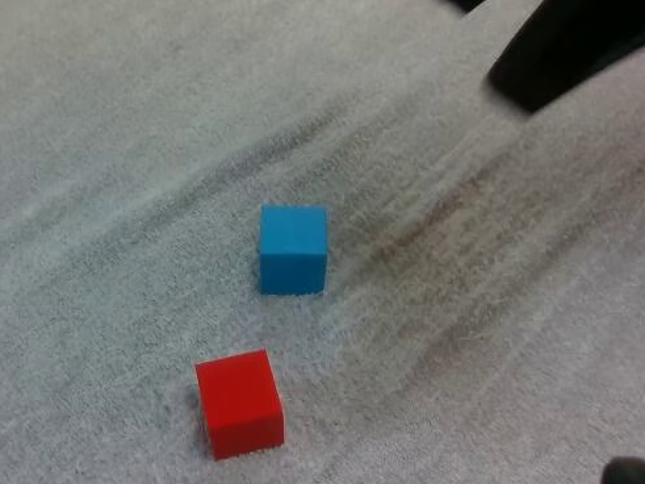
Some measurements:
(1) Is the blue cube near 293,247 too wide to be grasped by fingers that can open only to 9 centimetres? (Y/N)
Solution: N
(2) Take the red cube near 241,403 as the reference point: in the frame, is the blue cube near 293,247 up or down from it?
Solution: up
